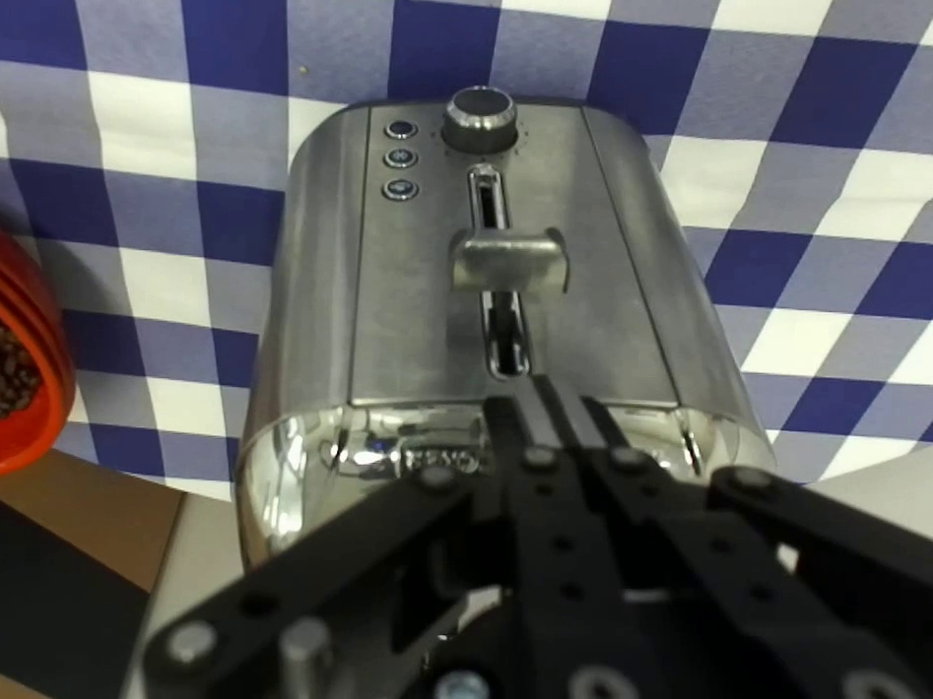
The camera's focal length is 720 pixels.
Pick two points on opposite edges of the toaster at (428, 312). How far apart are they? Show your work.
Actual size ≈ 13.5 cm
Edges: (260, 343), (694, 264)
Size in pixels = sqrt((694 - 260)^2 + (343 - 264)^2) = 441 px
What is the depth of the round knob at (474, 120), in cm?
24.3
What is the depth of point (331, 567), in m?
0.098
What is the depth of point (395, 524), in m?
0.108
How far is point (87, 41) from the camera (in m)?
0.283
